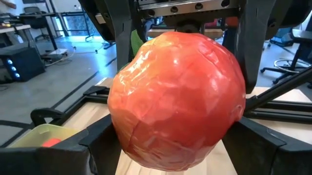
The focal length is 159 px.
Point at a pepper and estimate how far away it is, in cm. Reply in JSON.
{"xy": [175, 92], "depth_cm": 6.5}
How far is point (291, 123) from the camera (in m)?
0.41
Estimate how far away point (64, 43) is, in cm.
454.7
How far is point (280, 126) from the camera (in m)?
0.40
